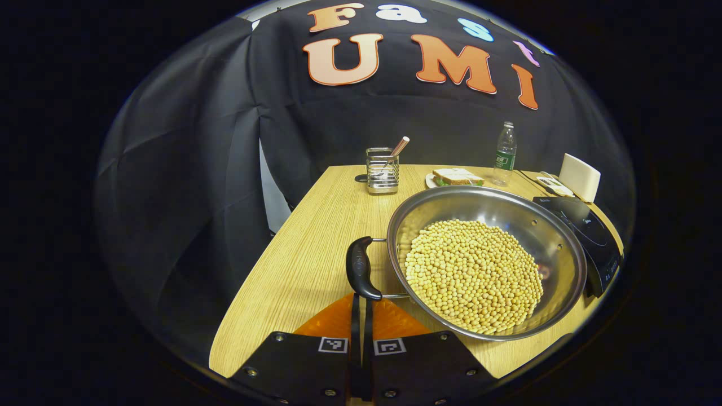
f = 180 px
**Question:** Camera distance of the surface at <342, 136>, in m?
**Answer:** The distance from the camera to the surface at <342, 136> is 0.675 m.

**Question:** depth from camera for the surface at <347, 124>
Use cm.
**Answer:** The distance between the lens and the surface at <347, 124> is 64.2 cm.

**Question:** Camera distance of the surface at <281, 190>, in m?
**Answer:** The camera sees the surface at <281, 190> at a depth of 0.738 m.

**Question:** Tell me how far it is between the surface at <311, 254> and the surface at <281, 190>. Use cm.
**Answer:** The vector from the surface at <311, 254> to the surface at <281, 190> has a length of 59.7 cm.

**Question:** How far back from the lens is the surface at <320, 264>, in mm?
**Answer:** The depth of the surface at <320, 264> is 220 mm.

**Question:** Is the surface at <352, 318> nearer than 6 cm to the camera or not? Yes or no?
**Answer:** no

